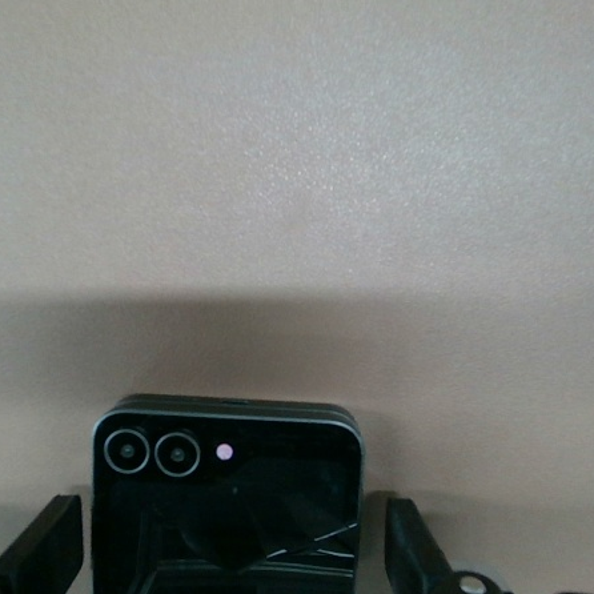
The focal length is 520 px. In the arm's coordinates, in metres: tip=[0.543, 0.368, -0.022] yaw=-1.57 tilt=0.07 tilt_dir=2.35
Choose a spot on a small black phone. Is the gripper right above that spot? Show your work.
Small black phone: pixel (228, 514)
Spot straight below the gripper: (235, 509)
Error right in the picture ≈ 0.002 m
Error up in the picture ≈ 0.014 m
Picture right, in the arm's axes = (cos(yaw), sin(yaw)) = (cos(-1.57), sin(-1.57)) = (0.001, -1.000)
Picture up, in the arm's axes = (-sin(yaw), cos(yaw)) = (1.000, 0.001)
Move = error right × picture right + error up × picture up = 0.002 × (0.001, -1.000) + 0.014 × (1.000, 0.001) = (0.014, -0.002) m
Target = tip + move = (0.543, 0.368) + (0.014, -0.002) = (0.557, 0.366) m
Length of the move = √(0.014² + (-0.002)²) = 0.014 m
Lined up (within 0.02 m)? 0.014 < 0.02, so yes
